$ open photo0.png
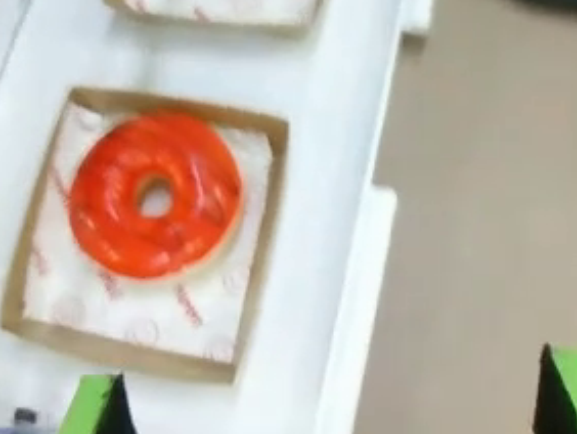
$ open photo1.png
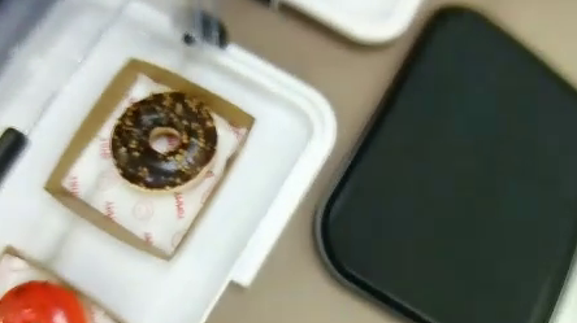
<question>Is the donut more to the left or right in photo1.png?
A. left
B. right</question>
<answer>A</answer>
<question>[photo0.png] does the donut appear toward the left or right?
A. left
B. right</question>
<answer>A</answer>
